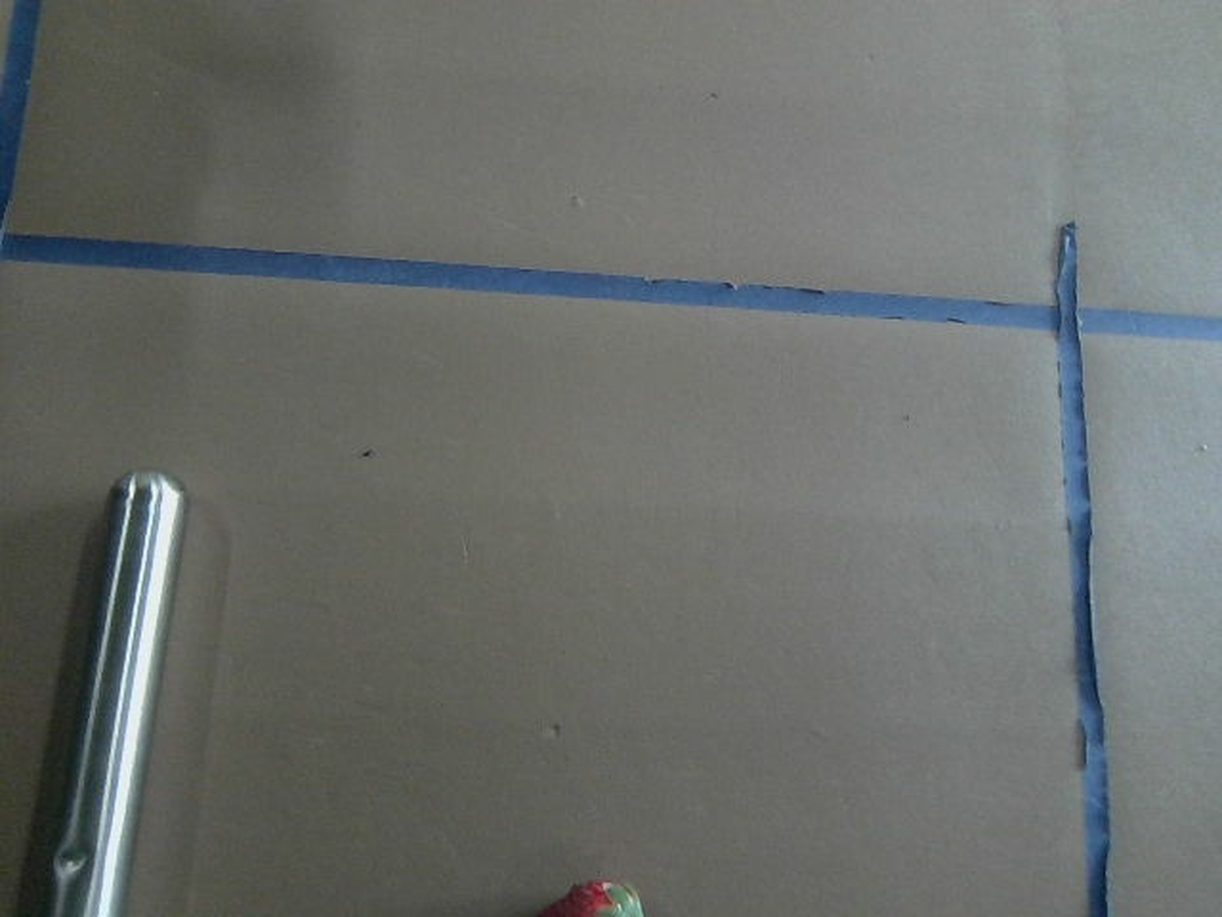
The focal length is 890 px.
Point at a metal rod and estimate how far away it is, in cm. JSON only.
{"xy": [146, 501], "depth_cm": 26.8}
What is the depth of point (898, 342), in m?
0.309
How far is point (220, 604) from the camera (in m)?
0.269
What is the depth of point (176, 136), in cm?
29.5
